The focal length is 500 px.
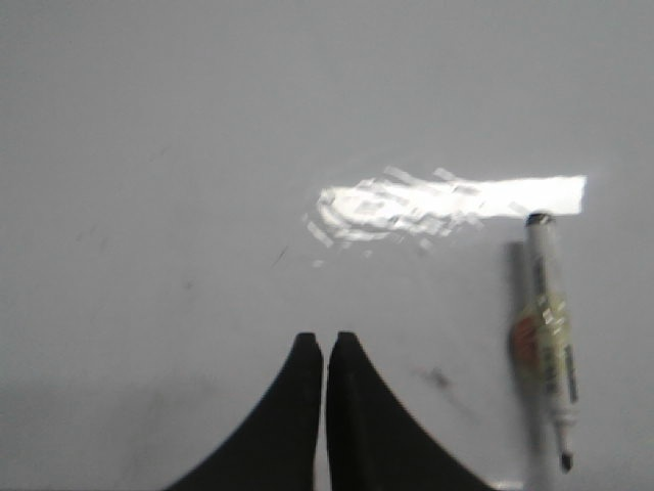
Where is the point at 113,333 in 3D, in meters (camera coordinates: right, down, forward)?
(-0.111, 0.056, 0.263)

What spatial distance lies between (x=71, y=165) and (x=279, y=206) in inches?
4.97

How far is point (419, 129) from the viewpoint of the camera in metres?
0.33

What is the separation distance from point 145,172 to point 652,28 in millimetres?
390

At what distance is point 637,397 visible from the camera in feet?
0.88

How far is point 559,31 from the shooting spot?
1.256ft

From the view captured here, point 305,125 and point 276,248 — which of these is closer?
point 276,248

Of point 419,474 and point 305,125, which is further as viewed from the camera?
point 305,125

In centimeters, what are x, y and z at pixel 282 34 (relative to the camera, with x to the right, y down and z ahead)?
(-3.2, -13.6, 36.2)

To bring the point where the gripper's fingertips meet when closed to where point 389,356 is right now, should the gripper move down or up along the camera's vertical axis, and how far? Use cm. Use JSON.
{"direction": "down", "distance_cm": 3.7}

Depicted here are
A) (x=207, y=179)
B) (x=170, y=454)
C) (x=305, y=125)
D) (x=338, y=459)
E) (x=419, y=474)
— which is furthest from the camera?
(x=305, y=125)

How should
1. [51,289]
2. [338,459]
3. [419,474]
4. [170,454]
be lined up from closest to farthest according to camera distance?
[419,474] < [338,459] < [170,454] < [51,289]

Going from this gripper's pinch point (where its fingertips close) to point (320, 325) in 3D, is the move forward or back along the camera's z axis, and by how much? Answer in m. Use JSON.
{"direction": "forward", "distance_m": 0.157}

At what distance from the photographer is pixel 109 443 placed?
0.24 meters

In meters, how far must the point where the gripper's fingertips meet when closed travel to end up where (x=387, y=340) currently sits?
0.16

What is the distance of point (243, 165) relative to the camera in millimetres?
312

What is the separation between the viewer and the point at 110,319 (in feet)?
0.87

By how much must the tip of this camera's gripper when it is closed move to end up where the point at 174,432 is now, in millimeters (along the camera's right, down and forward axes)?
(-74, 67, 130)

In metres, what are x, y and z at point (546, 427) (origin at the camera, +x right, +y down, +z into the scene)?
(0.111, 0.103, 0.259)

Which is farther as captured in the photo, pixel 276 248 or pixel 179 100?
pixel 179 100

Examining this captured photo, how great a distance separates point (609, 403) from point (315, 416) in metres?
0.25

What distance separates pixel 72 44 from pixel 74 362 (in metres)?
0.21

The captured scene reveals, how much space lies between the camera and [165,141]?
0.32 metres

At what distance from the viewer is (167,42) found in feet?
1.15

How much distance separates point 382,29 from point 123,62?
18.3 centimetres

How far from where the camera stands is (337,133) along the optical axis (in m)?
0.33

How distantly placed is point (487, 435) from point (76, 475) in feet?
0.65
